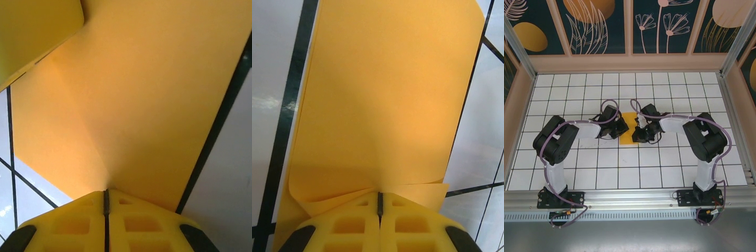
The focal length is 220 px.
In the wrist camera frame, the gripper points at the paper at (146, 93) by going up.
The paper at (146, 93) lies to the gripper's right.
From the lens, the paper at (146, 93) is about 0.07m away.
